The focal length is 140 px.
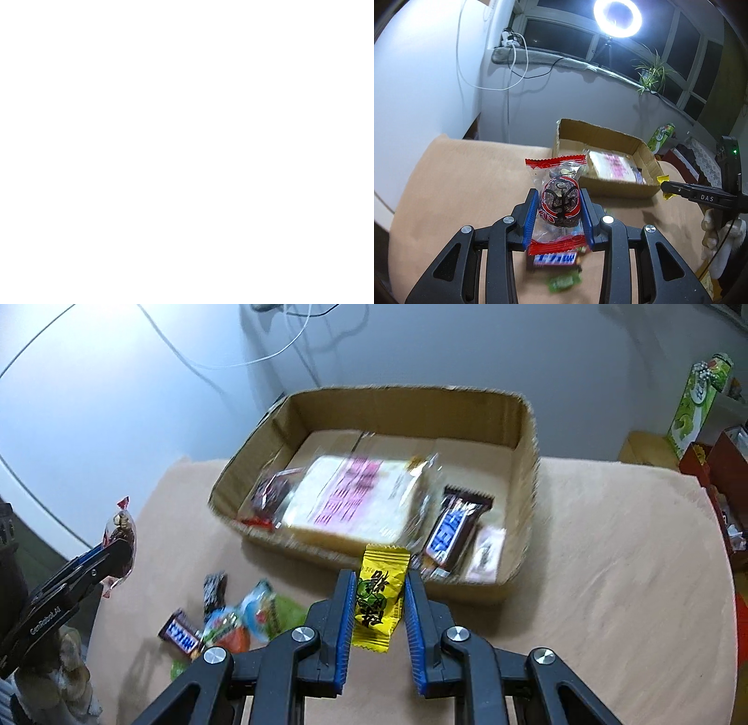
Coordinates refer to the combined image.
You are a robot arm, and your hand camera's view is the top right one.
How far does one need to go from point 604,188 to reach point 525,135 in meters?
0.62

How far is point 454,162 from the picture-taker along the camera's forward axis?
23.4cm

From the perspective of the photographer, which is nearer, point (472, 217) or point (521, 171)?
point (472, 217)

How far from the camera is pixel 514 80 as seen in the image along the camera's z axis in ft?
1.87

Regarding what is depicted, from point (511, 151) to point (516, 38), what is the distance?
69.3 centimetres

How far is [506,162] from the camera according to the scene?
0.28 meters

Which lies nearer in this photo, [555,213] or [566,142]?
[555,213]

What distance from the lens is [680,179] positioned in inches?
15.43

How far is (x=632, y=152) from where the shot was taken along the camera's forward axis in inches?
15.77

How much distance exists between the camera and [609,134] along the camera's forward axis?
1.194ft

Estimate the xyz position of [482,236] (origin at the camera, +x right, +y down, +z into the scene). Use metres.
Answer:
(-0.042, 0.045, 0.063)

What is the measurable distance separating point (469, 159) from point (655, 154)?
1067 mm

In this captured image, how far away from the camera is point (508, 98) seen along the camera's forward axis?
2.054ft

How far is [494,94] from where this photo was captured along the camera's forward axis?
0.60m

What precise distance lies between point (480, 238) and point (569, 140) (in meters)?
0.33

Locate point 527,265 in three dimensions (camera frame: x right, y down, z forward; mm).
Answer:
(-41, 145, 147)

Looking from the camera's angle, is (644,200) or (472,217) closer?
(472,217)
